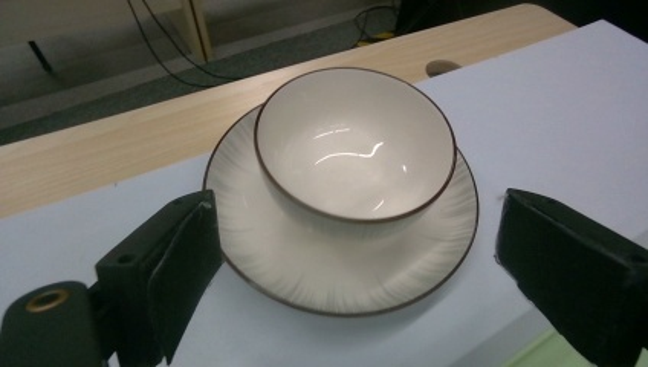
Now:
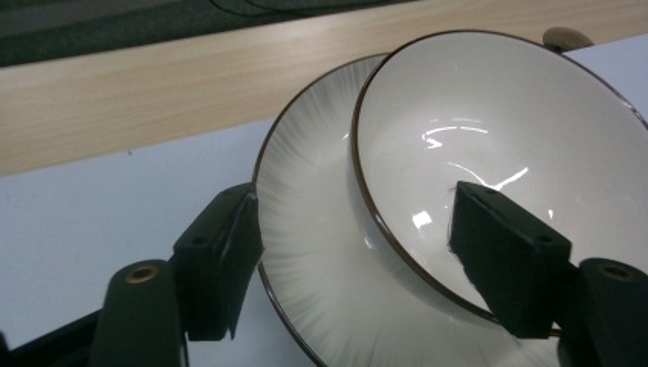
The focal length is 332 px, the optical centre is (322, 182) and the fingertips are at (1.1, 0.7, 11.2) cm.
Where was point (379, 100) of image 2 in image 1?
[272, 129]
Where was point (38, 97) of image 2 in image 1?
[40, 159]
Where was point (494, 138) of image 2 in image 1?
[357, 132]
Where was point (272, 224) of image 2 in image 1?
[225, 213]
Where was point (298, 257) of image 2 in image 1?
[245, 232]
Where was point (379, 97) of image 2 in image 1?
[271, 127]
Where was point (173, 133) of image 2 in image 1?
[148, 171]
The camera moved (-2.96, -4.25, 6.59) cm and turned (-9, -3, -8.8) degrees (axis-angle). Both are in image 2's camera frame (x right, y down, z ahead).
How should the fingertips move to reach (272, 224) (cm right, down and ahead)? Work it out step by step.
Same point in image 1: (225, 213)
Lens distortion: small
Without the rotation = (225, 213) rotated by (9, 3, 8.8) degrees = (244, 147)
Disparity in y = 147 - 224 = -77 px
Pixels from centre = 147 - 182 = -35 px
Depth = (focal length * move down - pixels from centre * move ahead) / disparity = (332 * (-4.25) - (-35) * 6.59) / (-77) = (-1411 - (-230.65)) / (-77) = -1180.35 / (-77) = 15.3 cm
Right of the camera = (x - centre x) * depth / focal length = (272 - 322) * 15.3 / 332 = -2.3 cm
Down from the camera = (y - centre y) * depth / focal length = (224 - 182) * 15.3 / 332 = 1.9 cm
Offset = (right, down, depth) - fingertips = (-2.3, 1.9, 15.3) - (1.1, 0.7, 11.2) = (-3.4, 1.2, 4.1) cm
Would the fingertips close on that exact spot? no
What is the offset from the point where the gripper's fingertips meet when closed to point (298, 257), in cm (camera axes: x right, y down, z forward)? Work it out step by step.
Same point in image 1: (245, 232)
Lens distortion: small
Without the rotation = (245, 232) rotated by (9, 3, 8.8) degrees = (261, 169)
Disparity in y = 169 - 257 = -88 px
Pixels from centre = 169 - 182 = -13 px
Depth = (focal length * move down - pixels from centre * move ahead) / disparity = (332 * (-4.25) - (-13) * 6.59) / (-88) = (-1411 - (-85.67)) / (-88) = -1325.33 / (-88) = 15.1 cm
Right of the camera = (x - centre x) * depth / focal length = (298 - 322) * 15.1 / 332 = -1.1 cm
Down from the camera = (y - centre y) * depth / focal length = (257 - 182) * 15.1 / 332 = 3.4 cm
Offset = (right, down, depth) - fingertips = (-1.1, 3.4, 15.1) - (1.1, 0.7, 11.2) = (-2.2, 2.7, 3.9) cm
Would the fingertips close on that exact spot? no
